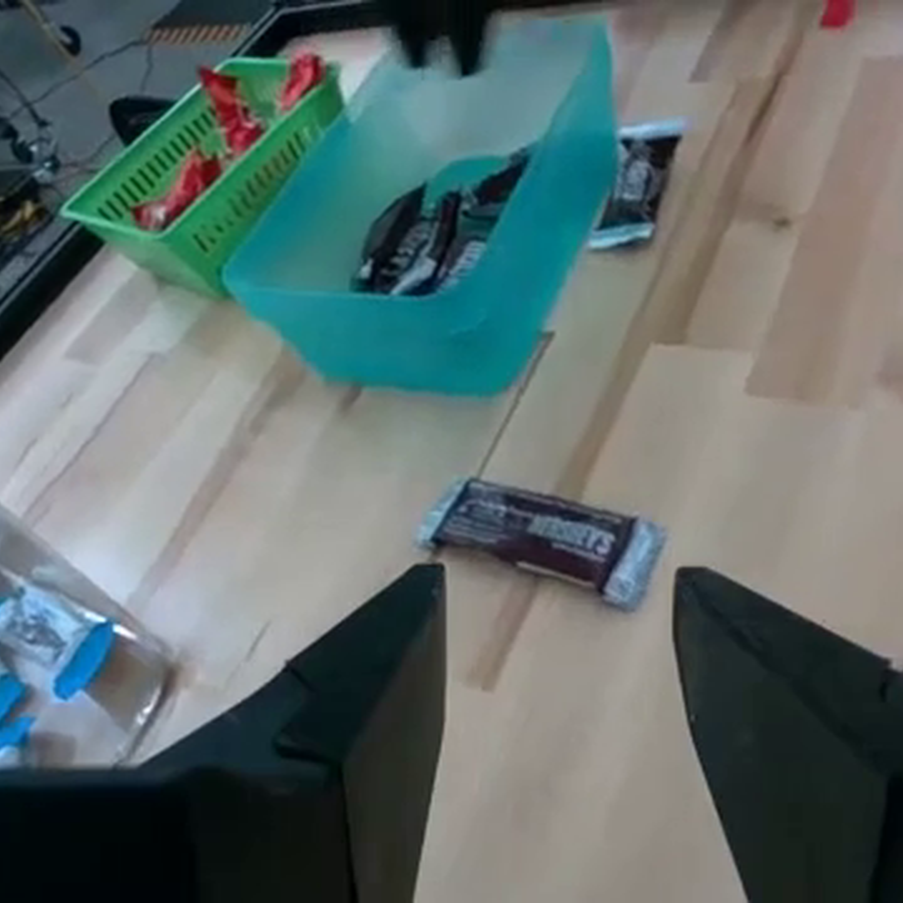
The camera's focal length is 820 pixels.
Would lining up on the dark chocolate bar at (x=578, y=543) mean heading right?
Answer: Yes.
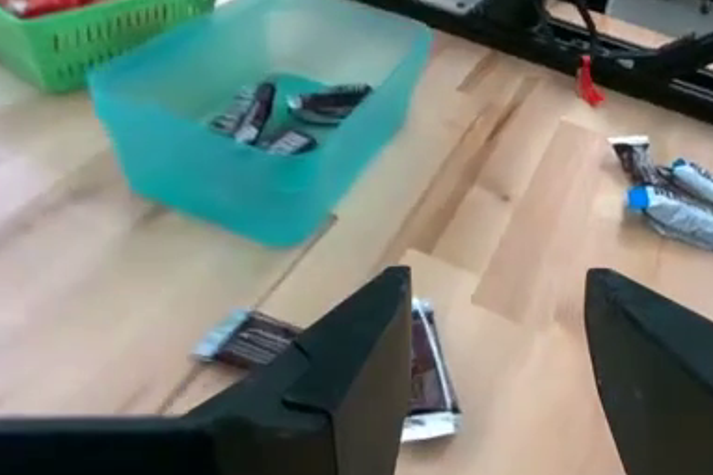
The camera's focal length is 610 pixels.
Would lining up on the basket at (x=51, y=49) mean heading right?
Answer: No.
